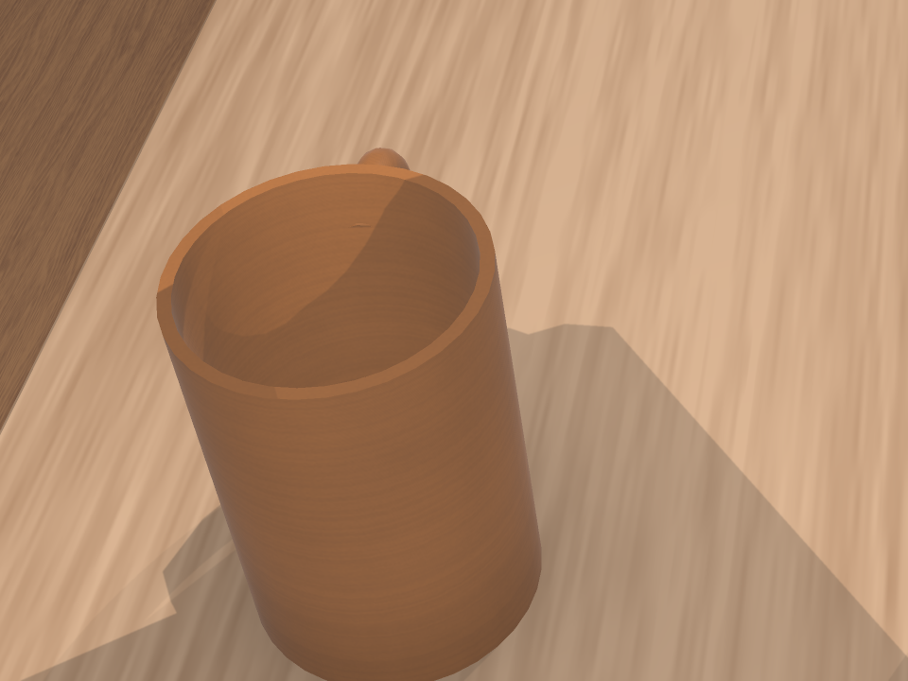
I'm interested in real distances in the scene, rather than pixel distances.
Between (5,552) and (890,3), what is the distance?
1.017 feet

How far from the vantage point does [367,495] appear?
14.14 inches

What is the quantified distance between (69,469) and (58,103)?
4.677 feet

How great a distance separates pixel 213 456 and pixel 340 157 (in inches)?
7.43

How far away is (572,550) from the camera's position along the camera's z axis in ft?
1.396

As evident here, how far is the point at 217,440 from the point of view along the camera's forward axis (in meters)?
0.362

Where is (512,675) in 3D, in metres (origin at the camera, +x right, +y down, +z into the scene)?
(0.013, 0.074, 0.403)

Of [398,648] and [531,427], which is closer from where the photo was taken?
[398,648]

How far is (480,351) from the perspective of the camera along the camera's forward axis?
0.356m

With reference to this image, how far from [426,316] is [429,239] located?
26 millimetres

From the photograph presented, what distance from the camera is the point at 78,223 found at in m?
1.693

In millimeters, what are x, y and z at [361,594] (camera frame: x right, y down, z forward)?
(-19, 53, 381)

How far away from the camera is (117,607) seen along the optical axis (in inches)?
16.99

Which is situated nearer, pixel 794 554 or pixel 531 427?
pixel 794 554

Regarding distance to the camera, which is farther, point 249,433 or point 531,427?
point 531,427

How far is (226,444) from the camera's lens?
360 millimetres

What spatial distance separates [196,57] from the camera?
58.8 centimetres
